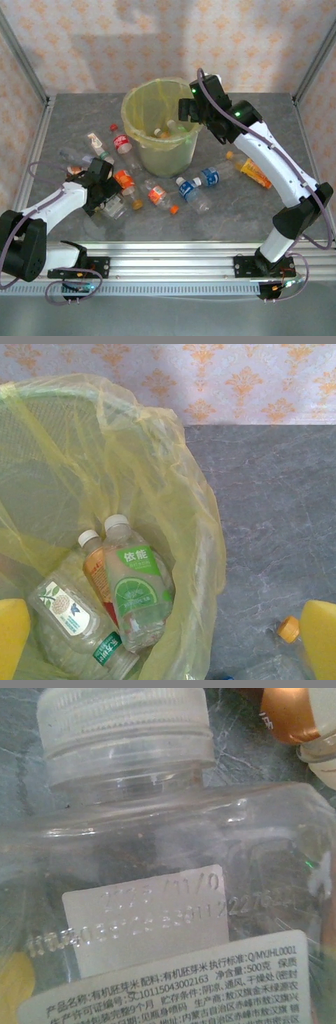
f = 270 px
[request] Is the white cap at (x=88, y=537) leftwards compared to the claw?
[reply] yes
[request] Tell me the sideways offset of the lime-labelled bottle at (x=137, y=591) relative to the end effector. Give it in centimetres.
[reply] About 2.7 cm to the left, I think.
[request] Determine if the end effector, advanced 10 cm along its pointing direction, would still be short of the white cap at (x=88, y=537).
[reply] yes
